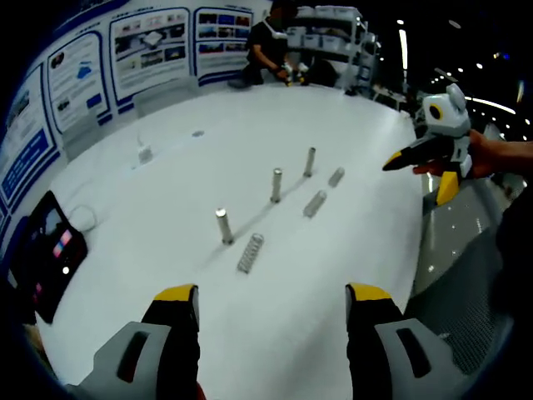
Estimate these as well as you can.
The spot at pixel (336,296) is 0.000 metres above the work surface.
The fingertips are 0.073 metres off the work surface.
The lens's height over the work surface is 0.197 metres.
